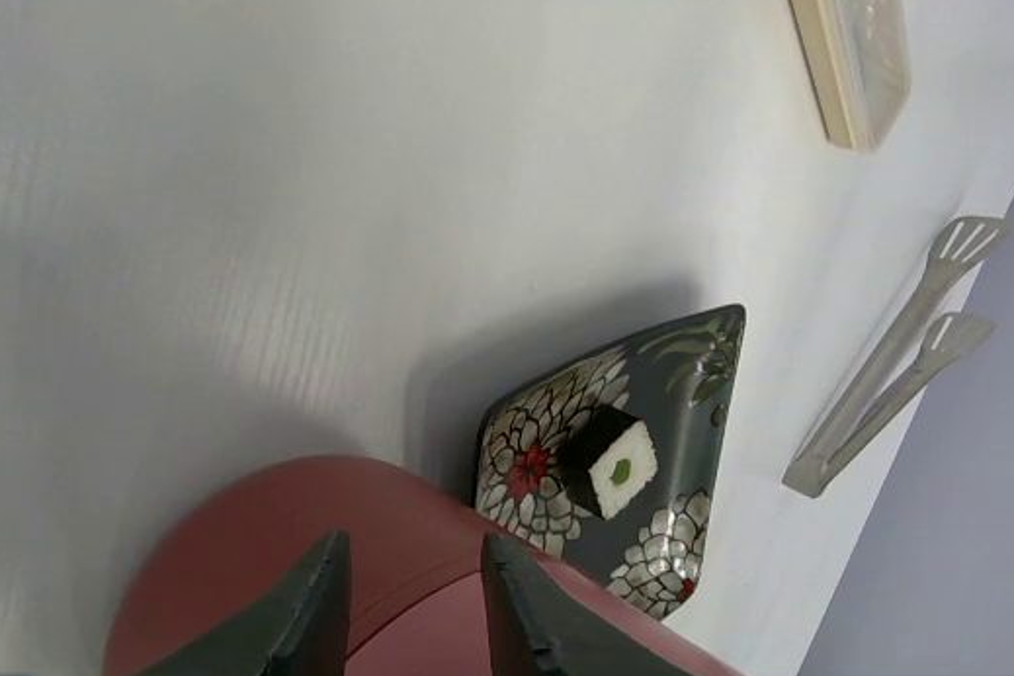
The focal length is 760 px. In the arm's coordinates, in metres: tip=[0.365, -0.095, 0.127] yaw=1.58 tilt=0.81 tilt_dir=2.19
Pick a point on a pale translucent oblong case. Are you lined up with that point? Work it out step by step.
Pale translucent oblong case: pixel (852, 55)
Where the gripper would land if it went straight down: (174, 389)
Offset right in the image ≈ 0.354 m
Offset up in the image ≈ 0.105 m
Image right, in the arm's axes = (cos(yaw), sin(yaw)) = (cos(1.58), sin(1.58)) = (-0.009, 1.000)
Image up, in the arm's axes = (-sin(yaw), cos(yaw)) = (-1.000, -0.009)
Move = offset right · image right + offset up · image up = 0.354 · (-0.009, 1.000) + 0.105 · (-1.000, -0.009) = (-0.108, 0.353) m
Goal = tip + move = (0.365, -0.095) + (-0.108, 0.353) = (0.257, 0.258) m
Distance to move = √((-0.108)² + 0.353²) = 0.369 m
Lined up (within 0.02 m)? 0.369 ≥ 0.02, so no
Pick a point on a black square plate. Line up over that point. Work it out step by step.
Black square plate: pixel (692, 397)
Where the gripper would land if it went straight down: (174, 389)
Offset right in the image ≈ 0.269 m
Offset up in the image ≈ -0.061 m
Image right, in the arm's axes = (cos(yaw), sin(yaw)) = (cos(1.58), sin(1.58)) = (-0.009, 1.000)
Image up, in the arm's axes = (-sin(yaw), cos(yaw)) = (-1.000, -0.009)
Move = offset right · image right + offset up · image up = 0.269 · (-0.009, 1.000) + (-0.061) · (-1.000, -0.009) = (0.059, 0.270) m
Goal = tip + move = (0.365, -0.095) + (0.059, 0.270) = (0.424, 0.175) m
Distance to move = √(0.059² + 0.270²) = 0.276 m
Already lined up (within 0.02 m)? 0.276 ≥ 0.02, so no
